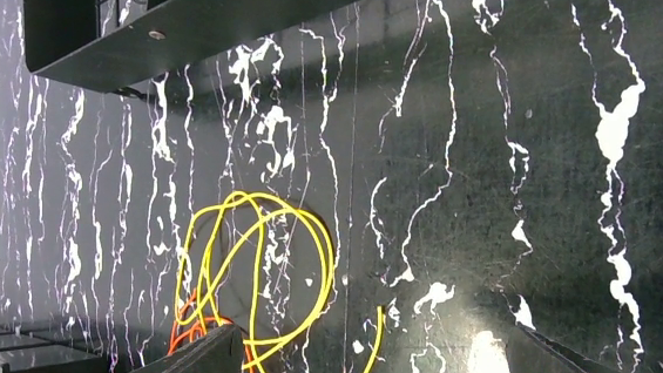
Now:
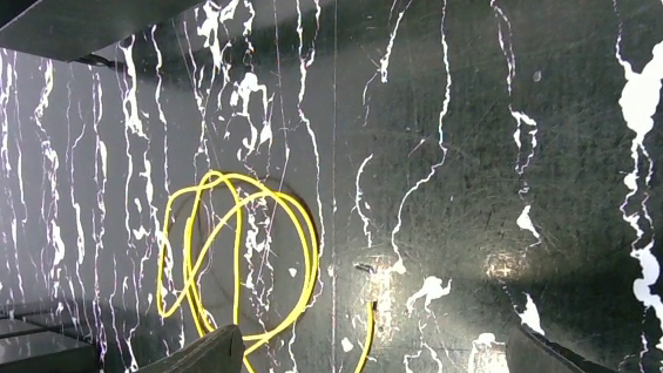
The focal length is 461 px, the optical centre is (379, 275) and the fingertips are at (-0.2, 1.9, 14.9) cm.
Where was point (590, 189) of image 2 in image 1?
[573, 206]
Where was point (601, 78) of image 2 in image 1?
[581, 115]
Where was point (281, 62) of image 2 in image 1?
[305, 98]
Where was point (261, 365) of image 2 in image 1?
[274, 369]
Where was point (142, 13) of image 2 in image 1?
[182, 53]
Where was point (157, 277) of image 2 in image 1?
[175, 290]
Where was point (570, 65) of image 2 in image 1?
[556, 105]
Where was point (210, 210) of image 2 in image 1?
[232, 227]
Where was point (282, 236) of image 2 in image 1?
[300, 249]
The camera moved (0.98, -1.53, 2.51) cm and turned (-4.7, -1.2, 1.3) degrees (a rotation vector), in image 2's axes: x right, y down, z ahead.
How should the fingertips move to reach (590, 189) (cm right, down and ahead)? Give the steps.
Match in image 1: (573, 206)
Lens distortion: small
With the camera's turn undone = (573, 206) rotated by (4.7, 1.2, -1.3) degrees = (586, 161)
Parallax in y = 161 - 189 = -28 px
Pixels from centre = 161 - 275 = -114 px
Depth = (focal length × move down - pixels from centre × move ahead) / parallax = (461 × (-1.53) - (-114) × 2.51) / (-28) = (-705.33 - (-286.14)) / (-28) = -419.19 / (-28) = 15.0 cm
Right of the camera = (x - centre x) × depth / focal length = (590 - 379) × 15.0 / 461 = 6.9 cm
Down from the camera = (y - centre y) × depth / focal length = (189 - 275) × 15.0 / 461 = -2.8 cm
Offset = (right, down, depth) - fingertips = (6.9, -2.8, 15.0) - (-0.2, 1.9, 14.9) = (7.1, -4.7, 0.1) cm
If I closed now, would that point be between the fingertips? no
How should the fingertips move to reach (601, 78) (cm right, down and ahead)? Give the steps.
Match in image 1: (581, 115)
Lens distortion: small
With the camera's turn undone = (581, 115) rotated by (4.7, 1.2, -1.3) degrees = (595, 65)
Parallax in y = 65 - 78 = -13 px
Pixels from centre = 65 - 275 = -210 px
Depth = (focal length × move down - pixels from centre × move ahead) / parallax = (461 × (-1.53) - (-210) × 2.51) / (-13) = (-705.33 - (-527.1)) / (-13) = -178.23 / (-13) = 13.7 cm
Right of the camera ≈ 6.7 cm
Down from the camera ≈ -6.0 cm
Offset = (right, down, depth) - fingertips = (6.7, -6.0, 13.7) - (-0.2, 1.9, 14.9) = (6.9, -7.9, -1.2) cm
If I closed now, would that point be between the fingertips? no
